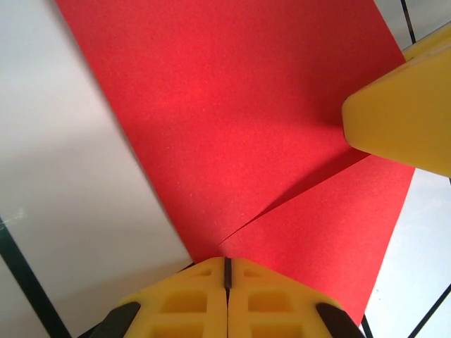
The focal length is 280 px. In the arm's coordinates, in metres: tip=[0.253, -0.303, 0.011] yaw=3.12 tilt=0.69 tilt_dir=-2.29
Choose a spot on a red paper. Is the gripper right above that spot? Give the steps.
Red paper: at (226, 91)
Spot straight below the gripper: (223, 269)
Gap right in the image ≈ 0.001 m
Gap up in the image ≈ 0.062 m
Image right, in the arm's axes = (cos(yaw), sin(yaw)) = (cos(3.12), sin(3.12)) = (-1.000, 0.022)
Image up, in the arm's axes = (-sin(yaw), cos(yaw)) = (-0.022, -1.000)
Move = gap right × image right + gap up × image up = 0.001 × (-1.000, 0.022) + 0.062 × (-0.022, -1.000) = (-0.002, -0.062) m
New position = tip + move = (0.253, -0.303) + (-0.002, -0.062) = (0.251, -0.365) m
Length of the move = √((-0.002)² + (-0.062)²) = 0.062 m
Lined up (within 0.02 m)? 0.062 ≥ 0.02, so no
